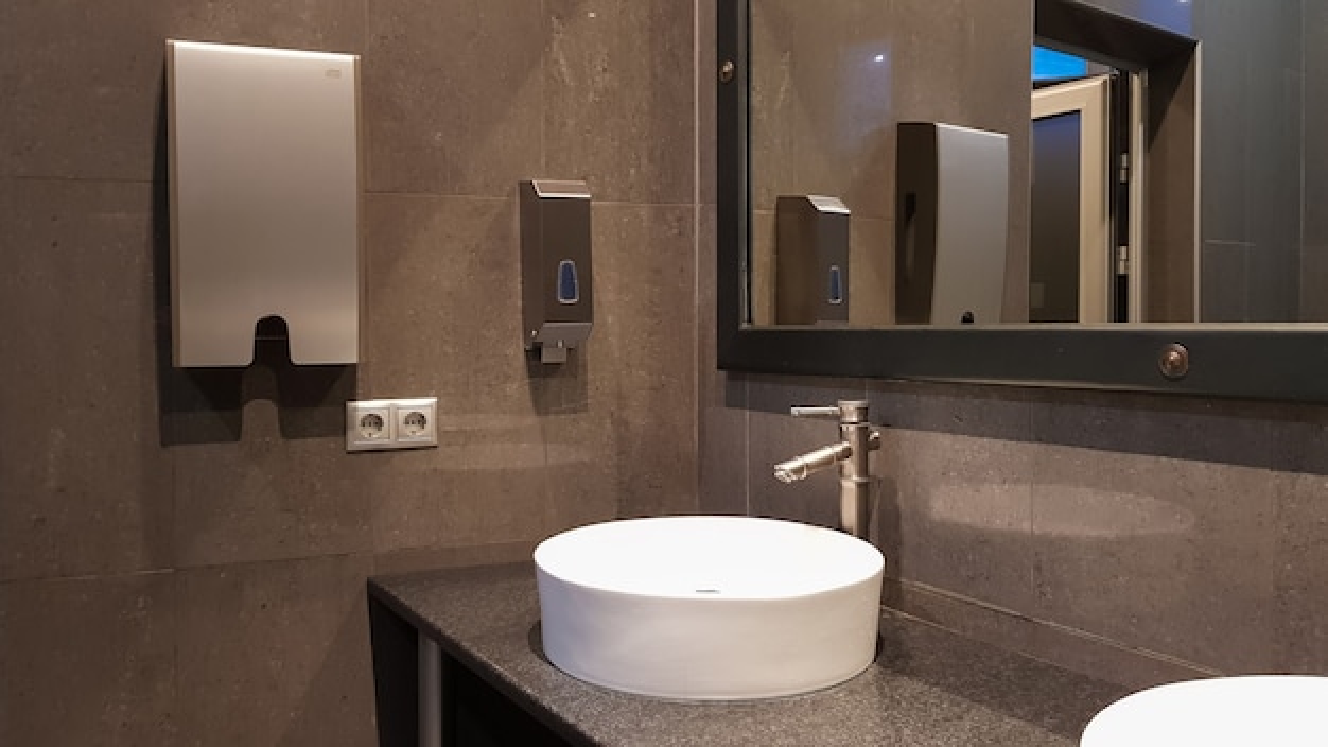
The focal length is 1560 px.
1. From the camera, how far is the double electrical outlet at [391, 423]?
About 2.5 m.
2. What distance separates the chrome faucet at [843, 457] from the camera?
About 2.2 m.
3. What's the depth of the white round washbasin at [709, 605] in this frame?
About 1.9 m.
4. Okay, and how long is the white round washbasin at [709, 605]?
About 0.4 m.
